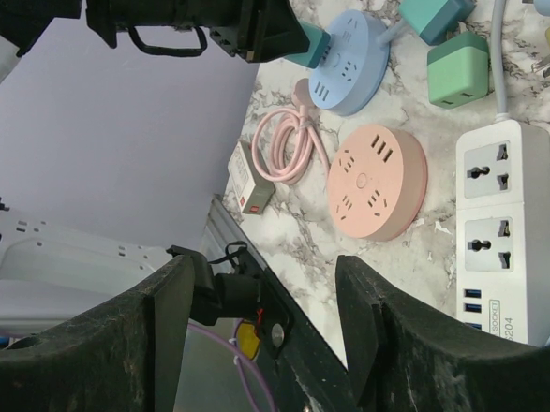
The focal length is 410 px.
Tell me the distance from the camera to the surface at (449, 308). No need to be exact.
312 millimetres

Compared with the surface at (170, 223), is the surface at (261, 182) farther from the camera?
no

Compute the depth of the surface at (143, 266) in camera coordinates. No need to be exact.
481 millimetres

